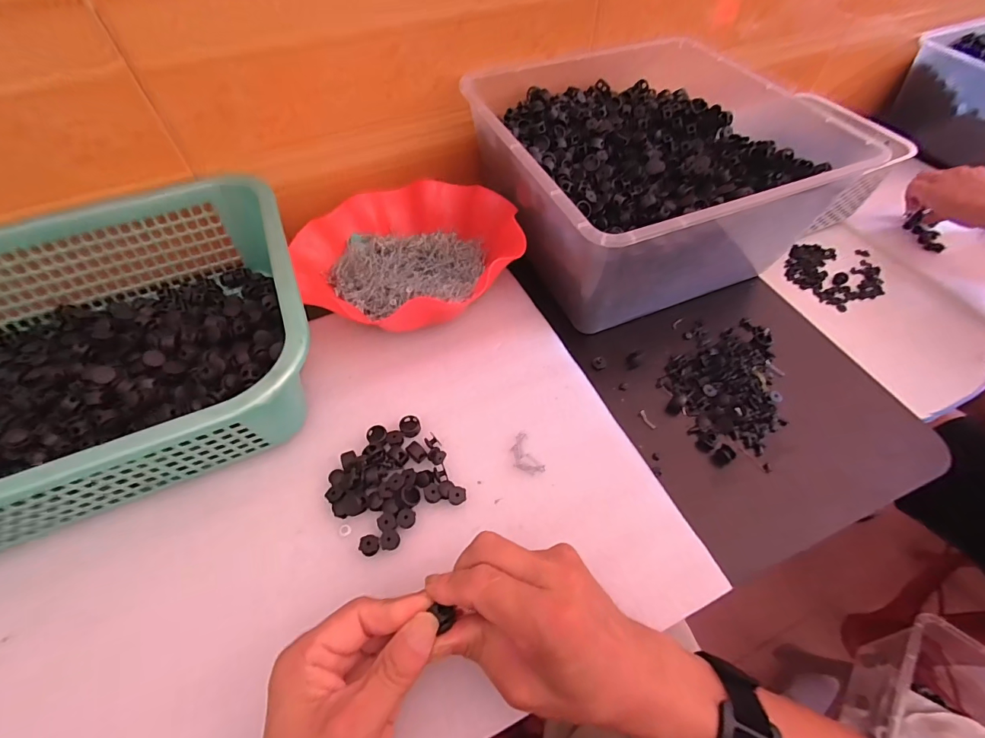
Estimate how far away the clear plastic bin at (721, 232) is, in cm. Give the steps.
Endpoints: (535, 269), (884, 145)
Actual size ≈ 39.5 cm
Apparent size = sqrt((884 - 535)^2 + (269 - 145)^2) = 370 px
Focal length ≈ 440 px
Distance from the camera = focal length * actual size / apparent size = 440 * 39.5 / 370 = 47.0 cm
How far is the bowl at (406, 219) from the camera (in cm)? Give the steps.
Endpoints: (297, 285), (522, 227)
Actual size ≈ 23.7 cm
Apparent size = sqrt((522 - 297)^2 + (285 - 227)^2) = 232 px
Distance from the camera = focal length * actual size / apparent size = 440 * 23.7 / 232 = 44.9 cm
